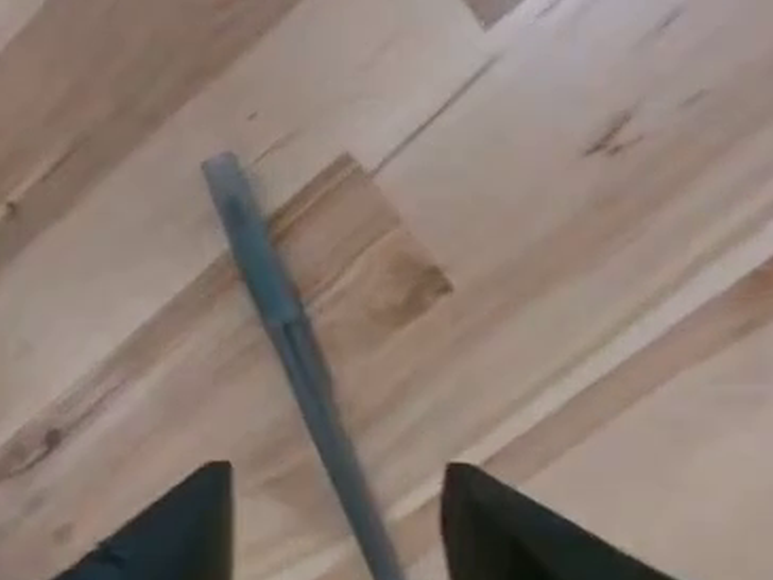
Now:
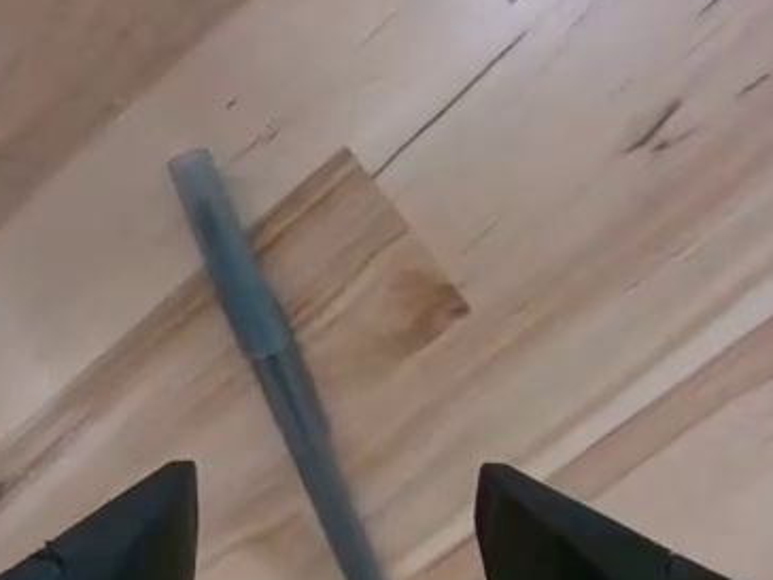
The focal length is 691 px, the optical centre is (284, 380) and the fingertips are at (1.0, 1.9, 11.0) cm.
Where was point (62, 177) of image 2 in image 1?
[115, 176]
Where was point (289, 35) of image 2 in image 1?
[303, 60]
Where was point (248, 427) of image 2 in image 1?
[266, 384]
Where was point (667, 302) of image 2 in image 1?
[622, 284]
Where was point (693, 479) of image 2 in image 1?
[648, 440]
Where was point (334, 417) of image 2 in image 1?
[338, 379]
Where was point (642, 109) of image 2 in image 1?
[598, 119]
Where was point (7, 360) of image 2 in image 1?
[66, 325]
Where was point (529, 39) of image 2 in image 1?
[502, 62]
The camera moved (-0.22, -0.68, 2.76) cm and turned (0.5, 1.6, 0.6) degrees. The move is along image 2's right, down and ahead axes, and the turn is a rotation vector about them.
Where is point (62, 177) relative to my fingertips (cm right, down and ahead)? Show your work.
In image 1: (115, 176)
Lens distortion: small
Without the rotation = (115, 176) rotated by (-0.5, -1.6, -0.6) degrees = (93, 183)
Disparity in x = 93 - 62 = 31 px
Pixels from centre = 93 - 284 = -191 px
Depth = (focal length × move right - pixels from centre × move ahead) / disparity = (691 × (-0.22) - (-191) × 2.76) / 31 = (-152.02 - (-527.16)) / 31 = 375.14 / 31 = 12.1 cm
Right of the camera = (x - centre x) × depth / focal length = (62 - 284) × 12.1 / 691 = -3.9 cm
Down from the camera = (y - centre y) × depth / focal length = (177 - 380) × 12.1 / 691 = -3.6 cm
From the fingertips = (right, down, depth) - fingertips = (-3.9, -3.6, 12.1) - (1.0, 1.9, 11.0) = (-4.9, -5.5, 1.1) cm
Would the fingertips close on that exact spot? no
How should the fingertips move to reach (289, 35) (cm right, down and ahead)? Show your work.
In image 1: (303, 60)
Lens distortion: small
Without the rotation = (303, 60) rotated by (-0.5, -1.6, -0.6) degrees = (280, 67)
Disparity in y = 67 - 35 = 32 px
Pixels from centre = 67 - 380 = -313 px
Depth = (focal length × move down - pixels from centre × move ahead) / disparity = (691 × (-0.68) - (-313) × 2.76) / 32 = (-469.88 - (-863.88)) / 32 = 394 / 32 = 12.3 cm
Right of the camera = (x - centre x) × depth / focal length = (289 - 284) × 12.3 / 691 = 0.1 cm
Down from the camera = (y - centre y) × depth / focal length = (35 - 380) × 12.3 / 691 = -6.1 cm
From the fingertips = (right, down, depth) - fingertips = (0.1, -6.1, 12.3) - (1.0, 1.9, 11.0) = (-0.9, -8.0, 1.3) cm
Would the fingertips close on that exact spot? no
